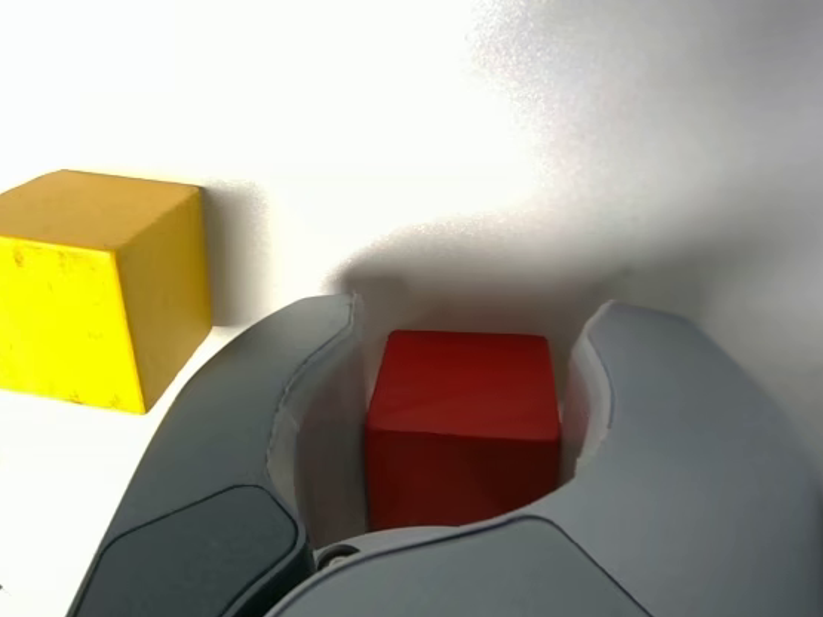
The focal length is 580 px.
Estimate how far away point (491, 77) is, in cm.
11.6
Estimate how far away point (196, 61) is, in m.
0.125
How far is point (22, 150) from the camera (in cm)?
14.6
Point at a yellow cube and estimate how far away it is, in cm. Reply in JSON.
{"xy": [76, 270], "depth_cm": 11.2}
